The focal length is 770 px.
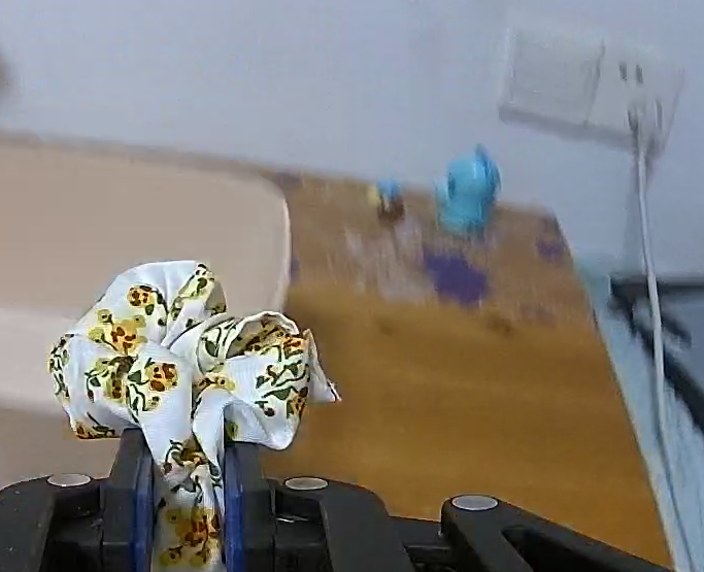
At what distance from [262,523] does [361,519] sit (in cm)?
1.5

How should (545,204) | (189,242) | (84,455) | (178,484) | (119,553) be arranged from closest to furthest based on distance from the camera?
1. (119,553)
2. (178,484)
3. (84,455)
4. (189,242)
5. (545,204)

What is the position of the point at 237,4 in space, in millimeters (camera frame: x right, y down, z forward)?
(-94, -248, 640)

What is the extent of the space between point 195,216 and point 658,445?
15.25 inches

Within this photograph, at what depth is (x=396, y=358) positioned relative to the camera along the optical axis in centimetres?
49.1

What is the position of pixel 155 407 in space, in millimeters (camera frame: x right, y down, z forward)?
(-35, 22, 133)

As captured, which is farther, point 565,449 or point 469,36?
point 469,36

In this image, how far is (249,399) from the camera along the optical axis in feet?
0.45

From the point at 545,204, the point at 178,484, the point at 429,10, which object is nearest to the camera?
the point at 178,484

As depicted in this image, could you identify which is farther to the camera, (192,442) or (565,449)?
(565,449)

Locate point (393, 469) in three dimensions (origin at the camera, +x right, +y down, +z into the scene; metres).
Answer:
(0.024, 0.098, 0.405)

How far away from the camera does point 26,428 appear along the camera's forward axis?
0.23 m

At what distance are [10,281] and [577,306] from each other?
0.41 m

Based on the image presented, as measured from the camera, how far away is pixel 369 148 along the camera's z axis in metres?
0.71

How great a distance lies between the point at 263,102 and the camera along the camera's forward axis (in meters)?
0.69

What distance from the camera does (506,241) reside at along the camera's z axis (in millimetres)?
662

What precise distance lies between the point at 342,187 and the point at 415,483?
14.17 inches

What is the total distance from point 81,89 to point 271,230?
39.1cm

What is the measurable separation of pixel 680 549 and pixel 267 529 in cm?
48.0

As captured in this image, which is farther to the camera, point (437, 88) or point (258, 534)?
point (437, 88)

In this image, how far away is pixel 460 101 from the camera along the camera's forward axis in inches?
26.97

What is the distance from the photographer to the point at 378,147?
0.71 metres

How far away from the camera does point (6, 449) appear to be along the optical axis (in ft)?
0.79
